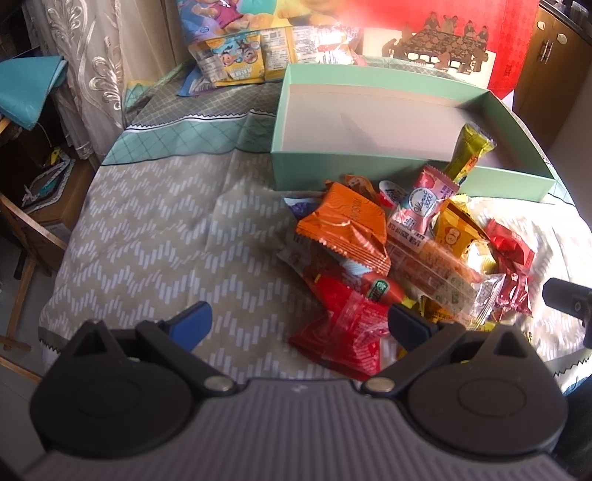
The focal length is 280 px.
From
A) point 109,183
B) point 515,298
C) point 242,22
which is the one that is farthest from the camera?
point 242,22

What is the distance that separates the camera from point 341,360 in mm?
191

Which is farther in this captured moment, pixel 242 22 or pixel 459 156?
pixel 242 22

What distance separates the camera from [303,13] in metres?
0.363

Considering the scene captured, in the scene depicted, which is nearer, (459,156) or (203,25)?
(459,156)

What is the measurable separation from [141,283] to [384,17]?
0.620 meters

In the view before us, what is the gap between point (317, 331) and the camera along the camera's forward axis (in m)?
0.212

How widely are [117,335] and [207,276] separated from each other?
17.3cm

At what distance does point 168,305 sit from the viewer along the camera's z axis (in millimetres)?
235

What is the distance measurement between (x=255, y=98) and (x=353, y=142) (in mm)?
188

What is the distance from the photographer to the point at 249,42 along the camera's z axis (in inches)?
15.27

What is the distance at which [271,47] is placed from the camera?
39.4 centimetres

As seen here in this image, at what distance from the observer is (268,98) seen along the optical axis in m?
0.415

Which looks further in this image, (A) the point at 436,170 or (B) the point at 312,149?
(B) the point at 312,149

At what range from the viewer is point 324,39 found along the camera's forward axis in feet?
1.283

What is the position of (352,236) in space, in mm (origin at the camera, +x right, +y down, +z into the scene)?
(37, -1, 185)

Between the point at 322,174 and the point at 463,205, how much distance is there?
163 mm

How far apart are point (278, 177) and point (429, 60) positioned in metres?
0.504

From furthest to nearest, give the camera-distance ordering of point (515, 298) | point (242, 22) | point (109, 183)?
point (242, 22), point (109, 183), point (515, 298)

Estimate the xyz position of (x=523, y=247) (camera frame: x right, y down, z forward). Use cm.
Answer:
(25.6, 1.1, 23.4)

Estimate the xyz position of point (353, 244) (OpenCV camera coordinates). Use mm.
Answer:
(38, 4, 184)

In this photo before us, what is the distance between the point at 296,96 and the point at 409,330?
409mm

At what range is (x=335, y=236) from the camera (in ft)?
0.598
